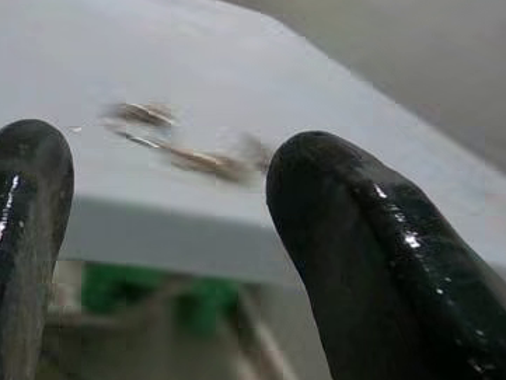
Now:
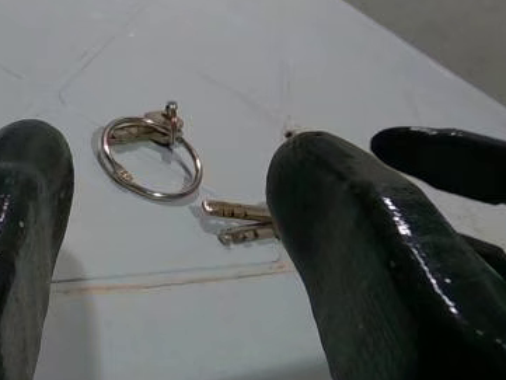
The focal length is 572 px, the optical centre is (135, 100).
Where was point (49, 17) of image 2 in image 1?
[100, 55]
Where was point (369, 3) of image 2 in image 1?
[401, 90]
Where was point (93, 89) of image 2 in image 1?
[118, 89]
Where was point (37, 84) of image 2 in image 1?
[83, 82]
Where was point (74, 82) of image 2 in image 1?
[107, 84]
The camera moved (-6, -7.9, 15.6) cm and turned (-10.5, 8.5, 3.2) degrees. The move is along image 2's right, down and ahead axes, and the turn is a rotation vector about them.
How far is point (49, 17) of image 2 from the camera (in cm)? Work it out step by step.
In image 1: (100, 55)
Lens distortion: small
Without the rotation = (100, 55) rotated by (10.5, -8.5, -3.2) degrees = (5, -51)
Parallax in y = -51 - 17 = -68 px
Pixels from centre = -51 - 100 = -151 px
Depth = (focal length · move down - pixels from centre · move ahead) / parallax = (572 · (-7.9) - (-151) · 15.6) / (-68) = (-4518.8 - (-2355.6)) / (-68) = -2163.2 / (-68) = 31.8 cm
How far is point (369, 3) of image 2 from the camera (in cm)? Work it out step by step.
In image 1: (401, 90)
Lens distortion: small
Without the rotation = (401, 90) rotated by (10.5, -8.5, -3.2) degrees = (304, -25)
Parallax in x = 304 - 369 = -65 px
Pixels from centre = 304 - 135 = 169 px
Depth = (focal length · move right - pixels from centre · move ahead) / parallax = (572 · (-6) - 169 · 15.6) / (-65) = (-3432 - 2636.4) / (-65) = -6068.4 / (-65) = 93.4 cm
